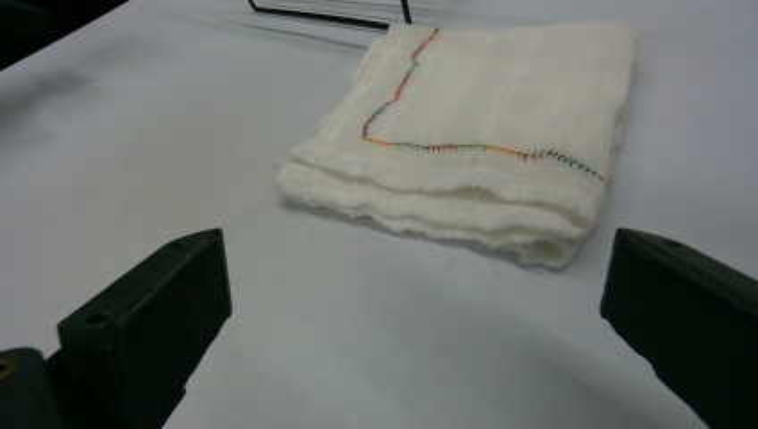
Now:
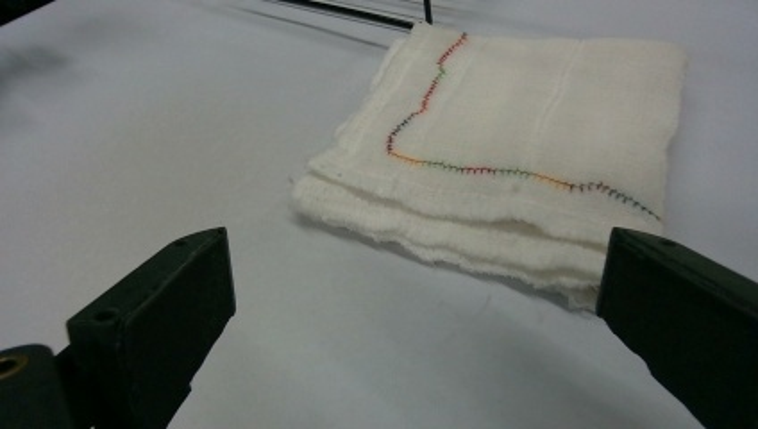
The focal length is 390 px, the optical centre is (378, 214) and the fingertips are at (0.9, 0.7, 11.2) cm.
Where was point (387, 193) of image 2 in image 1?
[359, 172]
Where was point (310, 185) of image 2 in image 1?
[292, 169]
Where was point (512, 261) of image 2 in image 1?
[469, 225]
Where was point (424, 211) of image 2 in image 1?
[392, 186]
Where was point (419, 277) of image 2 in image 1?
[389, 247]
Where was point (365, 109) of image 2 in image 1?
[345, 102]
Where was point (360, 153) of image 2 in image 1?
[339, 140]
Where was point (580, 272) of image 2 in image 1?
[527, 228]
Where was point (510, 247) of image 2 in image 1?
[468, 212]
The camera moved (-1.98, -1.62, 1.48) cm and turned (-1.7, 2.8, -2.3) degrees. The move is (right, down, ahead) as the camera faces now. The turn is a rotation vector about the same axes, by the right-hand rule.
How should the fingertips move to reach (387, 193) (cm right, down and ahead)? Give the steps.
Same point in image 1: (359, 172)
Lens distortion: small
Without the rotation = (359, 172) rotated by (1.7, -2.8, 2.3) degrees = (342, 159)
Disparity in x = 342 - 387 = -45 px
Pixels from centre = 342 - 378 = -36 px
Depth = (focal length * move right - pixels from centre * move ahead) / disparity = (390 * (-1.98) - (-36) * 1.48) / (-45) = (-772.2 - (-53.28)) / (-45) = -718.92 / (-45) = 16.0 cm
Right of the camera = (x - centre x) * depth / focal length = (387 - 378) * 16.0 / 390 = 0.4 cm
Down from the camera = (y - centre y) * depth / focal length = (193 - 214) * 16.0 / 390 = -0.9 cm
Offset = (right, down, depth) - fingertips = (0.4, -0.9, 16.0) - (0.9, 0.7, 11.2) = (-0.5, -1.6, 4.8) cm
Between the fingers? no
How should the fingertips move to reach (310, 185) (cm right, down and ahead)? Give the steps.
Same point in image 1: (292, 169)
Lens distortion: small
Without the rotation = (292, 169) rotated by (1.7, -2.8, 2.3) degrees = (274, 153)
Disparity in x = 274 - 310 = -36 px
Pixels from centre = 274 - 378 = -104 px
Depth = (focal length * move right - pixels from centre * move ahead) / disparity = (390 * (-1.98) - (-104) * 1.48) / (-36) = (-772.2 - (-153.92)) / (-36) = -618.28 / (-36) = 17.2 cm
Right of the camera = (x - centre x) * depth / focal length = (310 - 378) * 17.2 / 390 = -3.0 cm
Down from the camera = (y - centre y) * depth / focal length = (185 - 214) * 17.2 / 390 = -1.3 cm
Offset = (right, down, depth) - fingertips = (-3.0, -1.3, 17.2) - (0.9, 0.7, 11.2) = (-3.9, -2.0, 6.0) cm
Between the fingers? no
